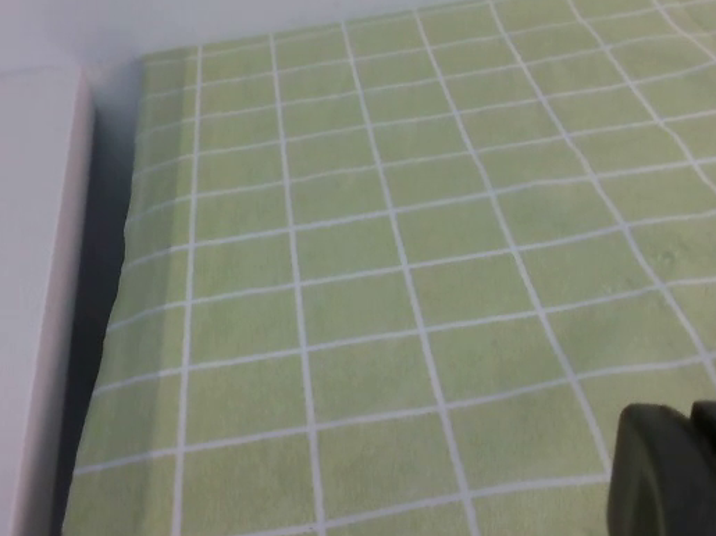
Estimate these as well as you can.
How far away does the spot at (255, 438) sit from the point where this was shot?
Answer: 32.5cm
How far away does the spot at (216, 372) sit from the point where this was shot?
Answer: 35.4cm
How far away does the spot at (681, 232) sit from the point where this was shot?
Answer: 39.0cm
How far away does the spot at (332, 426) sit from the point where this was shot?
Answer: 32.5cm
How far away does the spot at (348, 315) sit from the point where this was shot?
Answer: 37.2cm
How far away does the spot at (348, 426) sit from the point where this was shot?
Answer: 32.5cm
